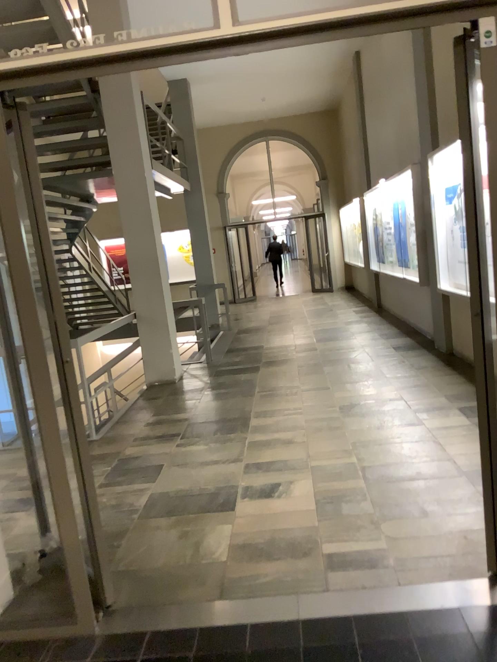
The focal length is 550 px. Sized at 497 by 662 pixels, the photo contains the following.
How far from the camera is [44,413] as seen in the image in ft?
6.87

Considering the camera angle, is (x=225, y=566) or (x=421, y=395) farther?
(x=421, y=395)

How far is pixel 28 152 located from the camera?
6.66 ft

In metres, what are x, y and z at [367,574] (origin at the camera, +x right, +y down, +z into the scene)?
(0.51, 1.06, 2.37)

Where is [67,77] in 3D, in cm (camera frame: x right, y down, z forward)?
(-63, -87, 189)

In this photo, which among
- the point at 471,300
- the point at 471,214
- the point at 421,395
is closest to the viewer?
the point at 471,214

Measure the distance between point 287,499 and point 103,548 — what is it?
1039 millimetres

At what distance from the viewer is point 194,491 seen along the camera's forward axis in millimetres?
3441

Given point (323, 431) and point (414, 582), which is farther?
point (323, 431)

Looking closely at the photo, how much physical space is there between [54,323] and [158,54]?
3.45 ft

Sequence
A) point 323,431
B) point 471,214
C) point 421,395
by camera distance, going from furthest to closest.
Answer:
point 421,395 > point 323,431 > point 471,214

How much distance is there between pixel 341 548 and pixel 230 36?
221 centimetres

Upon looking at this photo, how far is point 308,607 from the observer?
2.20 metres

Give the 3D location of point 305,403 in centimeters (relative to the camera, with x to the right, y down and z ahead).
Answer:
(51, 67, 496)

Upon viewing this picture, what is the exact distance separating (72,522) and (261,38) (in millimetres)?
1908

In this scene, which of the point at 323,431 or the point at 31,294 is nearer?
the point at 31,294

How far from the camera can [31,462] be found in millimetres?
2350

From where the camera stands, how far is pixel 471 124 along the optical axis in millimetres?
1914

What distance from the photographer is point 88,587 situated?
2.28 meters

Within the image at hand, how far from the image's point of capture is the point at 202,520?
10.0 ft

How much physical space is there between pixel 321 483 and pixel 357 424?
1.07 m

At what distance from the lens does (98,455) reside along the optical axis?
4.32 metres

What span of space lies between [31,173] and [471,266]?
167 cm
